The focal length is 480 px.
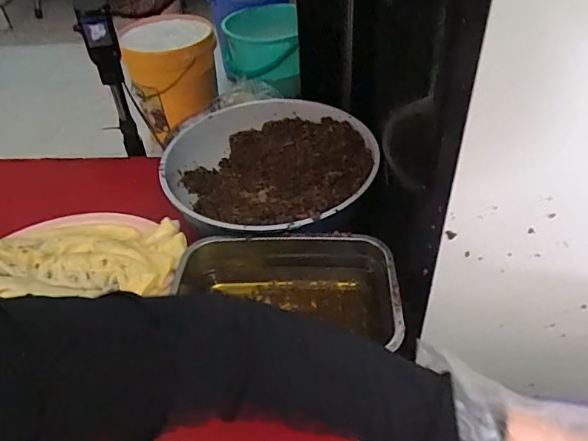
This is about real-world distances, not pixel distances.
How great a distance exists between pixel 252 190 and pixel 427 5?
0.35m

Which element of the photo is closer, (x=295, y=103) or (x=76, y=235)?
(x=76, y=235)

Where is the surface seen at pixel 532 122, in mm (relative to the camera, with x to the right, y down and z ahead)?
(165, -68, 334)

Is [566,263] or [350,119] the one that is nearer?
[566,263]

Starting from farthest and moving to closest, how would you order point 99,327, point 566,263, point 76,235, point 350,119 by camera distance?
point 350,119 → point 76,235 → point 566,263 → point 99,327

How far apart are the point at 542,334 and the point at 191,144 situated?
1.537 ft

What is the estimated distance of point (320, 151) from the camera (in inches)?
24.90

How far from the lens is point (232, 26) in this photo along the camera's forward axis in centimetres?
131.0

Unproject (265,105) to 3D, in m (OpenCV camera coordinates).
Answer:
(-0.040, -0.160, 0.676)

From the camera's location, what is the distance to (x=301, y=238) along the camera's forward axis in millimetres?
500

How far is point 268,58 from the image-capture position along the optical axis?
1.37 meters

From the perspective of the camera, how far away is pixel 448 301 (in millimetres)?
457

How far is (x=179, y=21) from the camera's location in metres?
1.35

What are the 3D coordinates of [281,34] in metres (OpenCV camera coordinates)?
(-0.033, -0.501, 1.303)

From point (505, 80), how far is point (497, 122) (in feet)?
0.11

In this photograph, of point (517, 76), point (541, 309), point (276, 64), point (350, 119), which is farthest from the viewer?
point (276, 64)

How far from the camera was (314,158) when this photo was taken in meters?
0.64

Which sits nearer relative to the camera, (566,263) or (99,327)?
(99,327)

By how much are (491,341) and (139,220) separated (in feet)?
1.39

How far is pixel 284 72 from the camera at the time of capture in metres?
1.40

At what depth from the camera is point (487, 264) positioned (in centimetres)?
42.7

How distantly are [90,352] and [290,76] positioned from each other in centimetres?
123.9

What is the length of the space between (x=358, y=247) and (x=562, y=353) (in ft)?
0.83
